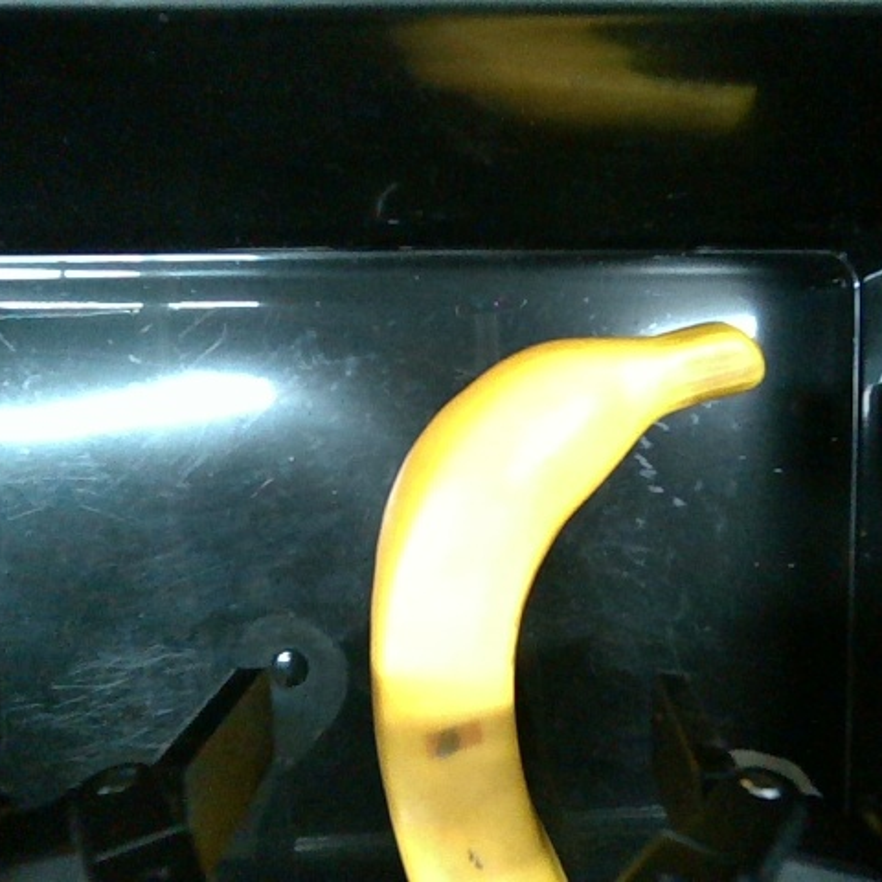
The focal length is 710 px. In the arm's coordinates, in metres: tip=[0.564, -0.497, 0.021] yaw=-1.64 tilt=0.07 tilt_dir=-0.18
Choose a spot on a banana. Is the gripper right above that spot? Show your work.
Banana: at (462, 550)
Going straight down, the gripper lands at: (460, 718)
Gap right in the image ≈ 0.002 m
Gap up in the image ≈ 0.041 m
Image right, in the arm's axes = (cos(yaw), sin(yaw)) = (cos(-1.64), sin(-1.64)) = (-0.069, -0.998)
Image up, in the arm's axes = (-sin(yaw), cos(yaw)) = (0.998, -0.069)
Move = gap right * image right + gap up * image up = 0.002 * (-0.069, -0.998) + 0.041 * (0.998, -0.069) = (0.041, -0.005) m
Goal = tip + move = (0.564, -0.497) + (0.041, -0.005) = (0.605, -0.502) m
Distance to move = sqrt(0.041^2 + (-0.005)^2) = 0.041 m
Lined up (within 0.02 m)? 0.041 >= 0.02, so no
